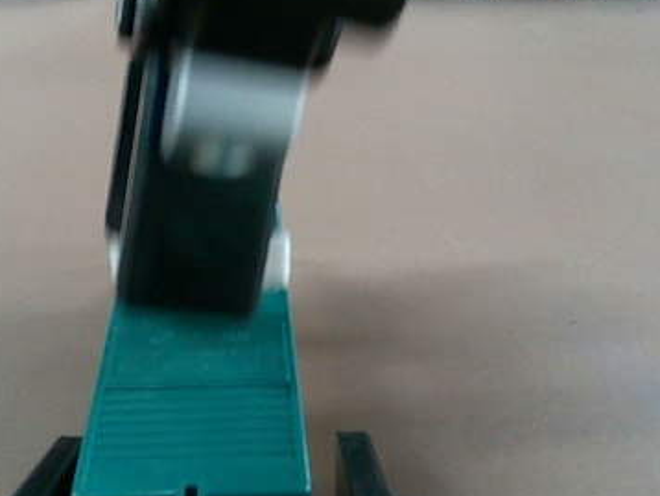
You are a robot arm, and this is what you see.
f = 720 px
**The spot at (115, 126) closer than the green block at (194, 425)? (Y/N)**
N

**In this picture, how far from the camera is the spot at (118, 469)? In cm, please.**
12.6 cm

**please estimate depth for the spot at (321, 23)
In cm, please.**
11.7 cm

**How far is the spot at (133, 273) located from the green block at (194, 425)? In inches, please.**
1.5 in

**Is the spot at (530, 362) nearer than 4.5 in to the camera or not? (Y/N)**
N

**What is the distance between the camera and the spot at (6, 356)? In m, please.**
0.191 m

